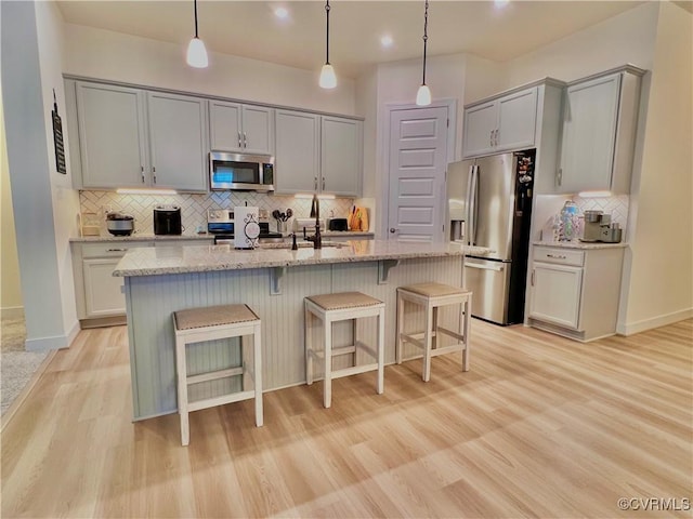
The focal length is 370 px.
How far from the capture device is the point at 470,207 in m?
4.06

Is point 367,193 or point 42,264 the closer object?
point 42,264

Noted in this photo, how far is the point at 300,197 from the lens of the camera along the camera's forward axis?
4.96 meters

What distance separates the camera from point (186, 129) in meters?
4.05

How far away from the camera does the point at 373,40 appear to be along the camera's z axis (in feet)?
13.1

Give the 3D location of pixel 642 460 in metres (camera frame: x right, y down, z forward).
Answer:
(1.43, 0.97, 1.77)

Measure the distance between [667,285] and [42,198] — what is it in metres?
5.98

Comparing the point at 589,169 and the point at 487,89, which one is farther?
the point at 487,89

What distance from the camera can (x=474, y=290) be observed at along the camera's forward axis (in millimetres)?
4125

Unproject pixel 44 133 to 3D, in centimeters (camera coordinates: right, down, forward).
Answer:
(-242, -101, 293)

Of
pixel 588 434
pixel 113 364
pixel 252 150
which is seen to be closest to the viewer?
pixel 588 434

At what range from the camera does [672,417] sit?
7.01 ft

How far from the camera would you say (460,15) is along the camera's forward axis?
3461 millimetres

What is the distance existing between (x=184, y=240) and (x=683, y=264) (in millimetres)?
5415

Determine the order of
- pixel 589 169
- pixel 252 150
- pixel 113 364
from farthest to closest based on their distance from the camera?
pixel 252 150, pixel 589 169, pixel 113 364

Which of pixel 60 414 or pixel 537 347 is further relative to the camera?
pixel 537 347

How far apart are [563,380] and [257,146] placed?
3.86 metres

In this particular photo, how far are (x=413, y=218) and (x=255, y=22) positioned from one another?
9.01ft

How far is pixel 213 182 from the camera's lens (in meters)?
4.17

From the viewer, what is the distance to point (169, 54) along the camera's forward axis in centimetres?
415

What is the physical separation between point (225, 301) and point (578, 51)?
4338mm

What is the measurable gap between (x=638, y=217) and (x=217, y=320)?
3784 millimetres

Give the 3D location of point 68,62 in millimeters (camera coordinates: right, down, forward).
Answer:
(-2840, -2021, 3744)
